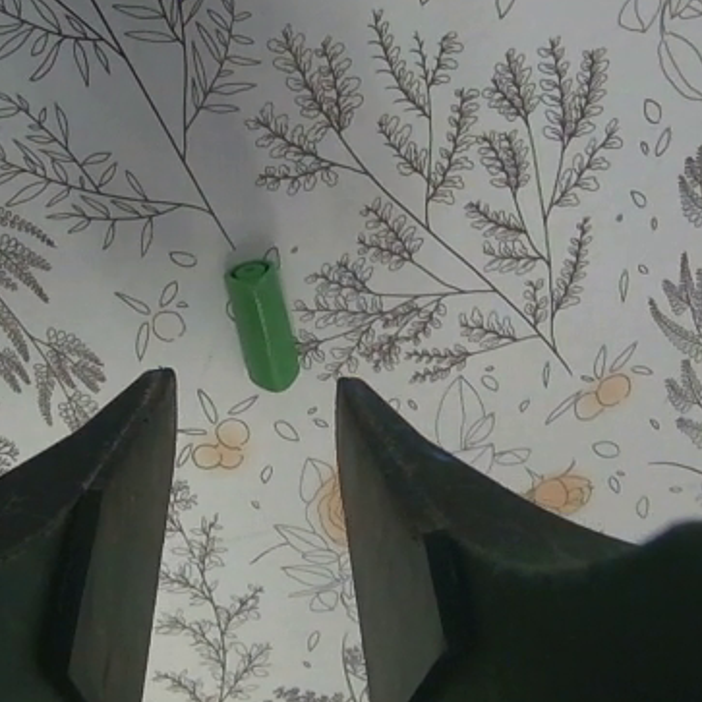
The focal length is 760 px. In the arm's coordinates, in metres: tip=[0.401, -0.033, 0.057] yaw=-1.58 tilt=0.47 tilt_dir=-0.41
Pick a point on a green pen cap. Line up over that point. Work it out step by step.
Green pen cap: pixel (256, 291)
Where the gripper would land: (225, 315)
Error right in the image ≈ 0.006 m
Error up in the image ≈ 0.008 m
Image right, in the arm's axes = (cos(yaw), sin(yaw)) = (cos(-1.58), sin(-1.58)) = (-0.009, -1.000)
Image up, in the arm's axes = (-sin(yaw), cos(yaw)) = (1.000, -0.009)
Move = error right × image right + error up × image up = 0.006 × (-0.009, -1.000) + 0.008 × (1.000, -0.009) = (0.008, -0.006) m
Target = tip + move = (0.401, -0.033) + (0.008, -0.006) = (0.409, -0.039) m
Length of the move = √(0.008² + (-0.006)²) = 0.010 m
Lined up before the move (within 0.02 m)? 0.010 < 0.02, so yes
